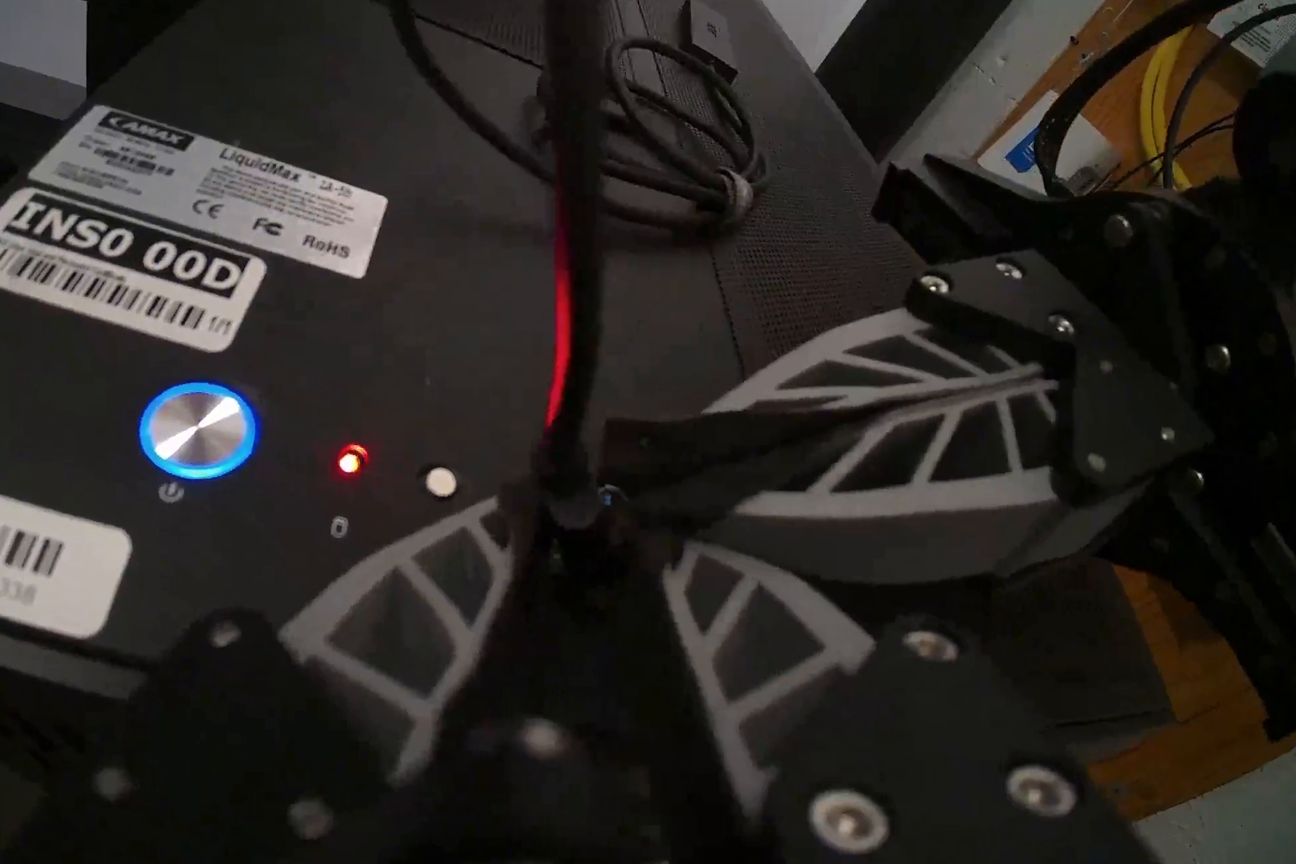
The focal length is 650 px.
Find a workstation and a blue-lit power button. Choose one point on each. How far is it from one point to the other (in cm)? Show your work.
Workstation: at (191, 351), depth ≈ 10.6 cm
Blue-lit power button: at (197, 425), depth ≈ 9.9 cm
Gap across the image ≈ 1.3 cm
Depth gap = 10.6 − 9.9 = 0.7 cm
Straight-line distance = √(gap across the image² + depth gap²) = √(1.3² + 0.7²) = 1.5 cm
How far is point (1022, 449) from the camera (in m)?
0.096
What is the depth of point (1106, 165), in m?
1.019
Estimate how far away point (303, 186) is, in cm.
14.5
